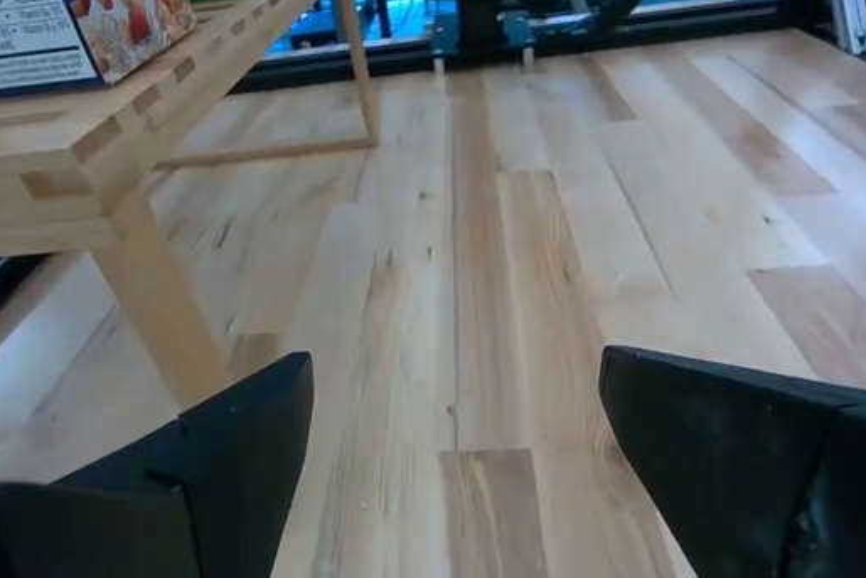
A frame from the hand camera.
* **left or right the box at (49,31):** left
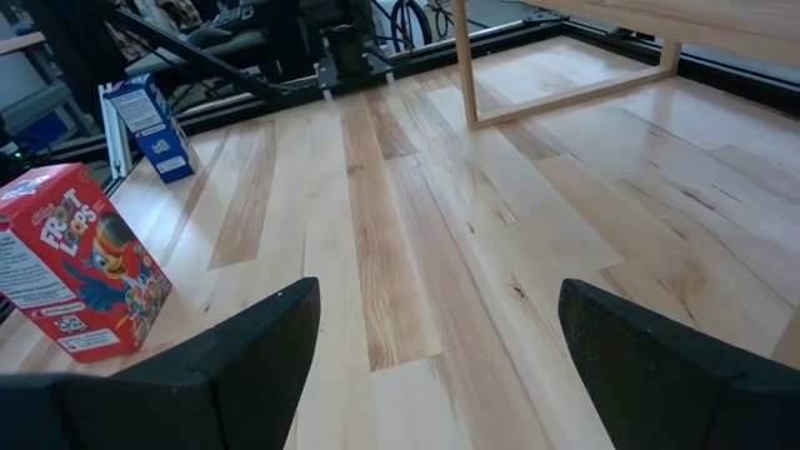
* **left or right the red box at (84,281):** left
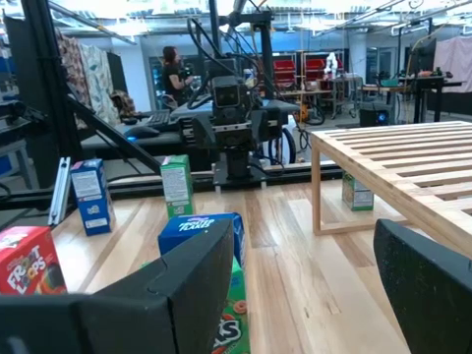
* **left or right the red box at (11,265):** left
